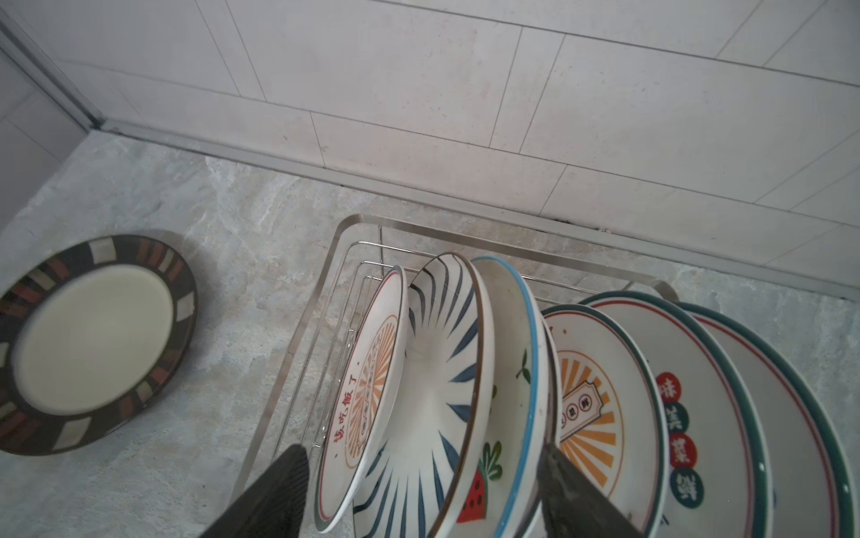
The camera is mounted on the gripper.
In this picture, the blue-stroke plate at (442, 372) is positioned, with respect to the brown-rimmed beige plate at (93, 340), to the right.
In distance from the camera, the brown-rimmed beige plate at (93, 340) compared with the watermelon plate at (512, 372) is farther.
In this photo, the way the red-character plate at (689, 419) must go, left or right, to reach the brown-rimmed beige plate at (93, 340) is left.
